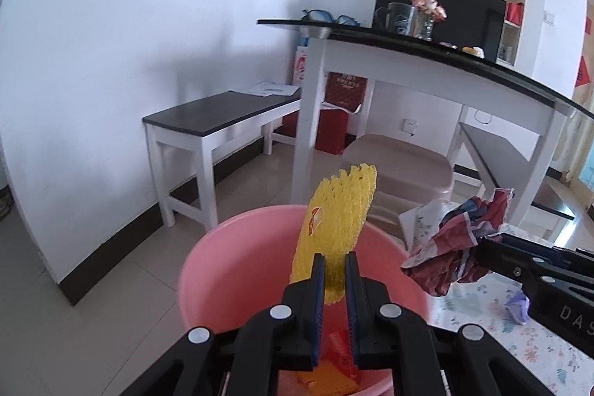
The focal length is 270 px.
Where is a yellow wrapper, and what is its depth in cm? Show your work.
Pixel: (338, 206)
Edge pixels: (303, 221), (357, 237)
Apparent span = sqrt((357 - 303)^2 + (237 - 221)^2) = 56 px
Physical span: about 3.0 cm
Distance = focal length * physical span / apparent span = 270 * 3.0 / 56 = 14.5 cm
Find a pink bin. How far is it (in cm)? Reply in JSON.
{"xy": [235, 272], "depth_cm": 27.6}
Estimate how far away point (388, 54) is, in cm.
51.3
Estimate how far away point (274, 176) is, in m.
1.45
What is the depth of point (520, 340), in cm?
21.7
